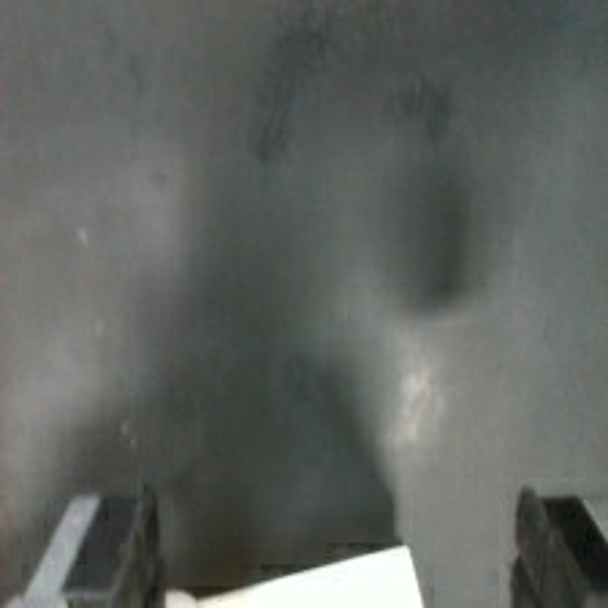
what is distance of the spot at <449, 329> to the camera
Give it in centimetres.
Approximately 10.5 centimetres.

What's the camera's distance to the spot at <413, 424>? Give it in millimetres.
I'd say 110 millimetres.

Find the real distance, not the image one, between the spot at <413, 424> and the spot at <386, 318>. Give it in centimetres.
1.9 centimetres or so.

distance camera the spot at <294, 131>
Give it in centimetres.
Approximately 8.9 centimetres.

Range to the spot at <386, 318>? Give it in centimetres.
Around 10.2 centimetres.

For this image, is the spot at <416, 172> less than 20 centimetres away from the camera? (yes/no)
yes

